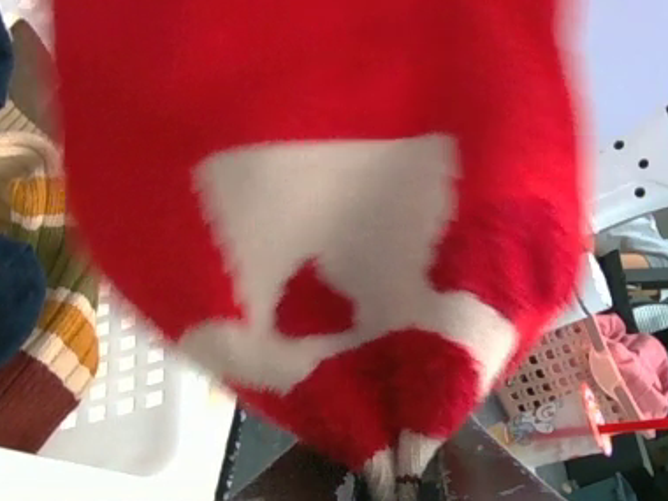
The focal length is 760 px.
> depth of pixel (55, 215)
Approximately 13.6 inches.
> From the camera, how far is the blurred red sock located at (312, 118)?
Approximately 3.8 inches.
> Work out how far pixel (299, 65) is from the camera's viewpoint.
Approximately 3.8 inches.
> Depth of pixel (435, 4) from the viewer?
Approximately 3.7 inches.
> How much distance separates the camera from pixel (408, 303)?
Approximately 3.7 inches.
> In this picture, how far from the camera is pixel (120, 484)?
Approximately 10.8 inches.
